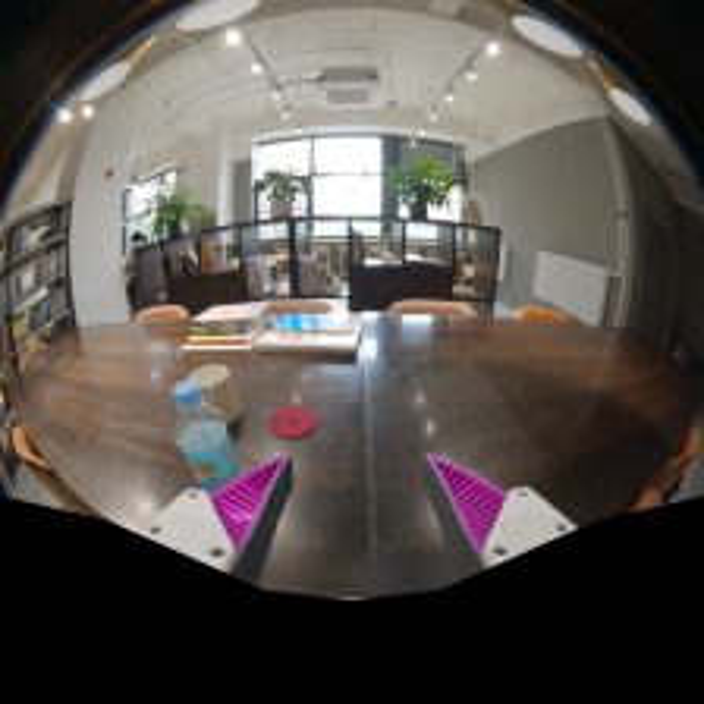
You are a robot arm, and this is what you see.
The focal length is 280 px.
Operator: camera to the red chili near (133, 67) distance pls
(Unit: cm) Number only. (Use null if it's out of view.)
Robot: null
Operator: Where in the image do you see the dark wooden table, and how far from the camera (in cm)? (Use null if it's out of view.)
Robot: (441, 394), 54.4 centimeters
